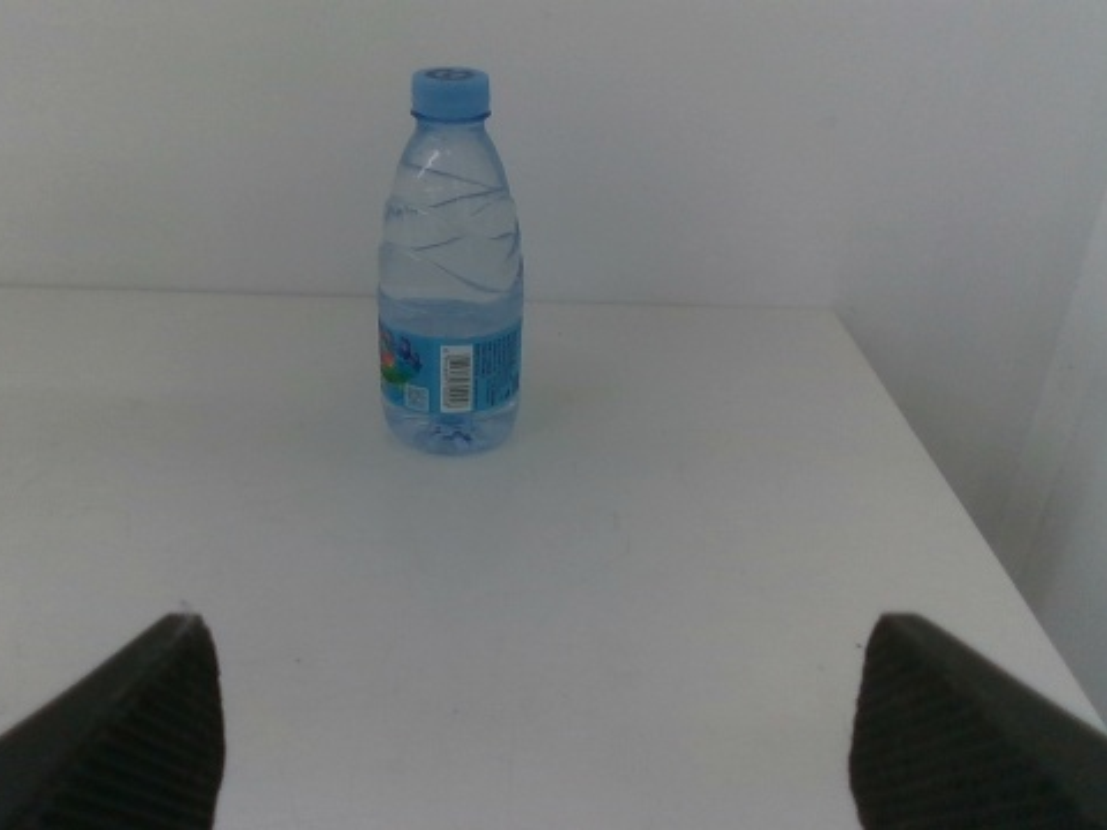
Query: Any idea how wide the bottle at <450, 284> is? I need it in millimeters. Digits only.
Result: 63
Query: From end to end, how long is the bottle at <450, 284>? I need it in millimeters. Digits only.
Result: 166
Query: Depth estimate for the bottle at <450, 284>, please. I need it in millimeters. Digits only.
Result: 443
